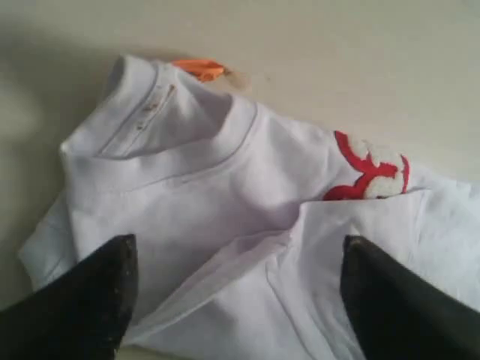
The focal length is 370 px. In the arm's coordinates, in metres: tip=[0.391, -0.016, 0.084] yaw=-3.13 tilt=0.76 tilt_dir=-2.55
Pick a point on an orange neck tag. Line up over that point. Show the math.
Orange neck tag: at (199, 69)
Going straight down, the gripper lands at: (124, 227)
Offset right in the image ~ 0.050 m
Offset up in the image ~ 0.094 m
Image right, in the arm's axes = (cos(yaw), sin(yaw)) = (cos(-3.13), sin(-3.13)) = (-1.000, -0.012)
Image up, in the arm's axes = (-sin(yaw), cos(yaw)) = (0.012, -1.000)
Move = offset right * image right + offset up * image up = 0.050 * (-1.000, -0.012) + 0.094 * (0.012, -1.000) = (-0.049, -0.095) m
Target = tip + move = (0.391, -0.016) + (-0.049, -0.095) = (0.342, -0.111) m
Length of the move = sqrt((-0.049)**2 + (-0.095)**2) = 0.107 m
Lined up before the move (within 0.02 m)? 0.107 >= 0.02, so no
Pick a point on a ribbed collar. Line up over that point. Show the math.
Ribbed collar: at (172, 150)
Going straight down, the gripper lands at: (124, 227)
Offset right in the image ~ 0.029 m
Offset up in the image ~ 0.043 m
Image right, in the arm's axes = (cos(yaw), sin(yaw)) = (cos(-3.13), sin(-3.13)) = (-1.000, -0.012)
Image up, in the arm's axes = (-sin(yaw), cos(yaw)) = (0.012, -1.000)
Move = offset right * image right + offset up * image up = 0.029 * (-1.000, -0.012) + 0.043 * (0.012, -1.000) = (-0.028, -0.043) m
Target = tip + move = (0.391, -0.016) + (-0.028, -0.043) = (0.363, -0.059) m
Length of the move = sqrt((-0.028)**2 + (-0.043)**2) = 0.051 m
Lined up before the move (within 0.02 m)? 0.051 >= 0.02, so no
